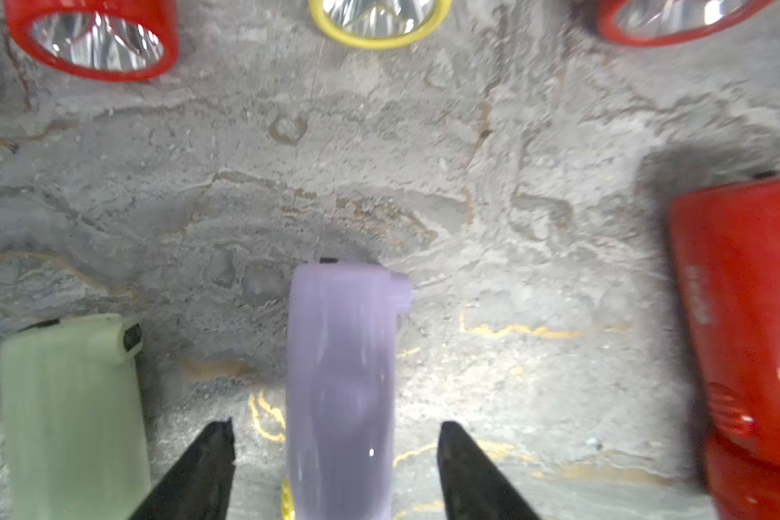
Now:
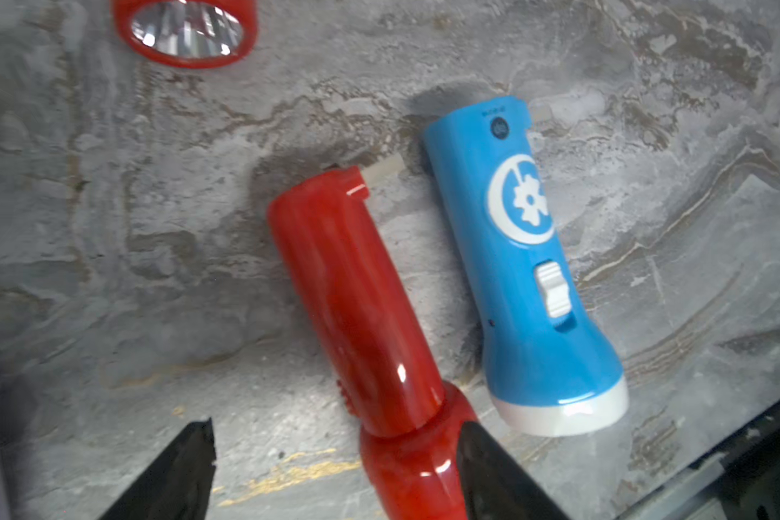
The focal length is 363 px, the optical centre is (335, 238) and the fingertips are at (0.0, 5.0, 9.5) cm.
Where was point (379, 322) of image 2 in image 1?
out of view
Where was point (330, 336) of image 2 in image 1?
[730, 346]
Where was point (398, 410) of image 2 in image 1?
out of view
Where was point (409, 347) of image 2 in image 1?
out of view
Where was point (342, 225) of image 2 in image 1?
out of view
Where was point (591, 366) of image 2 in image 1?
out of view
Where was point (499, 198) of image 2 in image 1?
out of view
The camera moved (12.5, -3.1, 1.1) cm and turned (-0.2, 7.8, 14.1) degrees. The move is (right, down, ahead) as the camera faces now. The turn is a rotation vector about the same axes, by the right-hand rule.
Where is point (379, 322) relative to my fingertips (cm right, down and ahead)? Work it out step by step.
Same point in image 1: out of view, so can't triangulate
Depth ≈ 12.2 cm
Right of the camera ≈ 1.5 cm
Down from the camera ≈ 2.6 cm
From the fingertips = (right, down, depth) - fingertips = (1.5, 2.6, 12.2) - (0.0, 5.0, 9.5) = (1.5, -2.4, 2.7) cm
Between the fingers? no
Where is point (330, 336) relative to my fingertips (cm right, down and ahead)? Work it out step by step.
Same point in image 1: (730, 346)
Lens distortion: small
With the camera's turn undone = (730, 346) rotated by (0.2, -7.8, -14.1) degrees = (647, 250)
Disparity in x = 647 - 330 = 317 px
Pixels from centre = 647 - 335 = 312 px
Depth = (focal length · move right - pixels from centre · move ahead) / disparity = (363 · 12.5 - 312 · 1.1) / 317 = (4537.5 - 343.2) / 317 = 4194.3 / 317 = 13.2 cm
Right of the camera ≈ -0.2 cm
Down from the camera ≈ 3.3 cm
From the fingertips = (right, down, depth) - fingertips = (-0.2, 3.3, 13.2) - (0.0, 5.0, 9.5) = (-0.2, -1.7, 3.7) cm
Between the fingers? no
